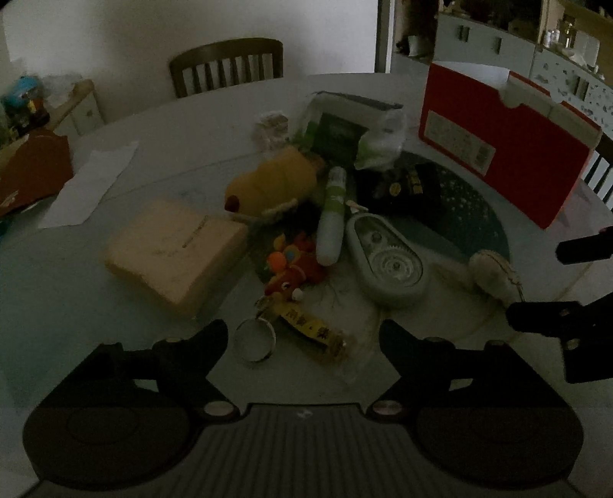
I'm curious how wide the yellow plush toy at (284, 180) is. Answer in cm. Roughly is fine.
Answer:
I'd say 4 centimeters.
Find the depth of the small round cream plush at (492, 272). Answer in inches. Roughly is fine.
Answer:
The depth is 6 inches.
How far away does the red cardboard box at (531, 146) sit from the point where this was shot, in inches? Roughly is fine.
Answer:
8 inches from the camera.
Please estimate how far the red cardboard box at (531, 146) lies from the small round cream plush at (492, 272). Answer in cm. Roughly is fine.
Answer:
16 centimeters
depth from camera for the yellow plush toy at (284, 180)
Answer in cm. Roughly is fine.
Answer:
Roughly 21 centimeters from the viewpoint.
